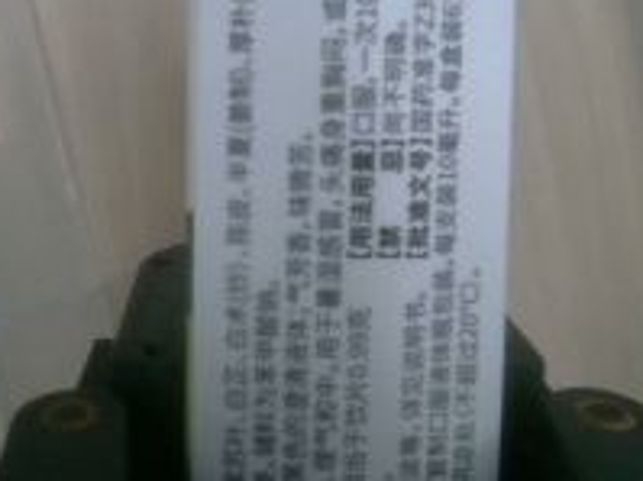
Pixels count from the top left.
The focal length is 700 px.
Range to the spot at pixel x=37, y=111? 18.6 centimetres
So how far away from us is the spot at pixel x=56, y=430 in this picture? 6.7 centimetres
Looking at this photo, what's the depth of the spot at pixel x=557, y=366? 21.8 centimetres
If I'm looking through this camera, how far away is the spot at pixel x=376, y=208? 6.8 centimetres
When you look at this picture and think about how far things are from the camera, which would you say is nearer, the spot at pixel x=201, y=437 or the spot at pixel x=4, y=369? the spot at pixel x=201, y=437
